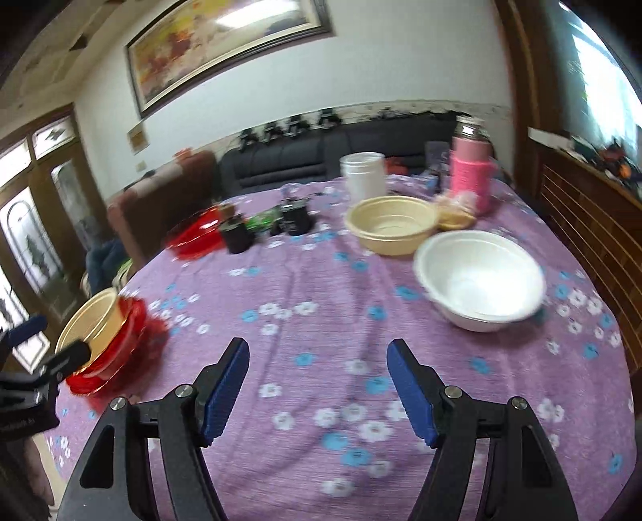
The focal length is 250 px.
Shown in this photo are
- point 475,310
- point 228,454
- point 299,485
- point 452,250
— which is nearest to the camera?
point 299,485

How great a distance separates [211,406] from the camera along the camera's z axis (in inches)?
2.61

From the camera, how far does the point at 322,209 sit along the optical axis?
1.705ft

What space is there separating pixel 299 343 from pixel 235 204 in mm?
587

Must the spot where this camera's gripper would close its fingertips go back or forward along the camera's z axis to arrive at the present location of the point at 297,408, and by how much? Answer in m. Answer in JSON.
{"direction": "forward", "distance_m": 0.076}

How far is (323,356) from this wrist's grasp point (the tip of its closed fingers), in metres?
0.126

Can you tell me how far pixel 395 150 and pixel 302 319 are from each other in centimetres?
132.4

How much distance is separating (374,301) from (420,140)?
1.329 metres

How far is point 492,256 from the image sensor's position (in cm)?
25.2

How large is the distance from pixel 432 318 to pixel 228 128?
1980 mm

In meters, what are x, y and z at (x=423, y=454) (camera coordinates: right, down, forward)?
(0.084, 0.140, 0.144)

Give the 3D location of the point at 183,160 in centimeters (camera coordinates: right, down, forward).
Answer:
(-97.8, -85.7, 147.8)

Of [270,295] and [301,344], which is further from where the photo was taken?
[270,295]

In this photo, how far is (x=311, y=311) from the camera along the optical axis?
0.300 metres

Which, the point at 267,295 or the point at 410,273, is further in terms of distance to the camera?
the point at 267,295

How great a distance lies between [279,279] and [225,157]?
161.6 centimetres

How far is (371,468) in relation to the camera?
0.478 ft

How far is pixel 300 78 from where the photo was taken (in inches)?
49.61

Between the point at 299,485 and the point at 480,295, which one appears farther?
the point at 480,295

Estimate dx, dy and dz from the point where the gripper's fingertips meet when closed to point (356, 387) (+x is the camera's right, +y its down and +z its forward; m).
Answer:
(0.035, 0.066, 0.081)

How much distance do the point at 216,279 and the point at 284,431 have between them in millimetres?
291

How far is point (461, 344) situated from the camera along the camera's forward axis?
0.692 ft

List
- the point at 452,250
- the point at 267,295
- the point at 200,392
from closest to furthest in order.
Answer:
the point at 200,392 → the point at 452,250 → the point at 267,295

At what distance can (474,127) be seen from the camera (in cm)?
30.2

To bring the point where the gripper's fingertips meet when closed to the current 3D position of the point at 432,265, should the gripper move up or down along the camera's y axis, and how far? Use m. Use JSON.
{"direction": "up", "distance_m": 0.050}

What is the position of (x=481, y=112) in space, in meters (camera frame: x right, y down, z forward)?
(1.101, -1.102, 1.093)

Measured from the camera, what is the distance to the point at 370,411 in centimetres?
18.8
